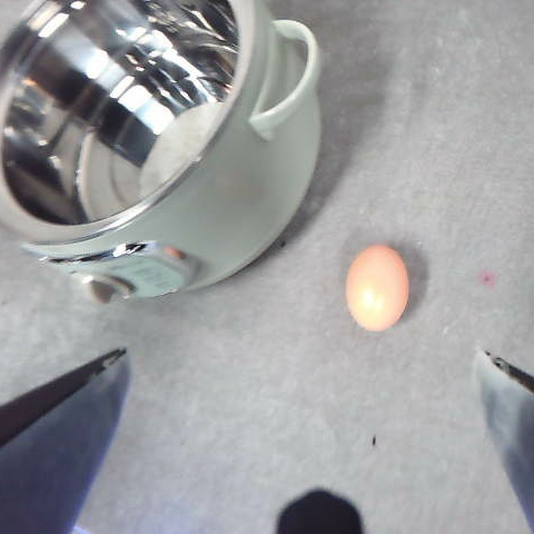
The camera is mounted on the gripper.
Please estimate how far the egg @ (377, 287) lies ahead of the gripper tips along its pointing axis. Answer: 18.6 centimetres
Is the egg @ (377, 287) to the gripper's left or to its right? Answer: right
